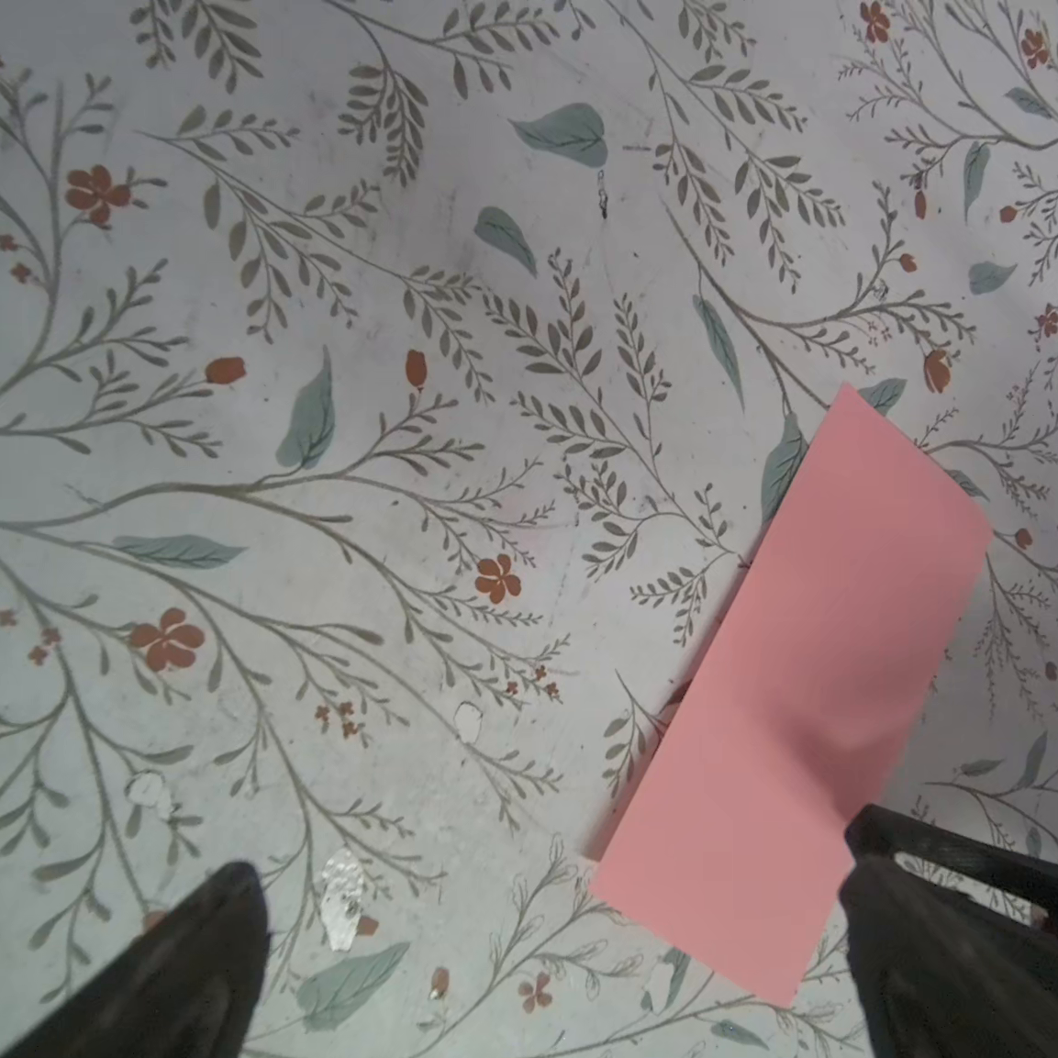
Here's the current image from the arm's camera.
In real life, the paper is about 20.5 centimetres long.
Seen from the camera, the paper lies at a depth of 23.6 centimetres.
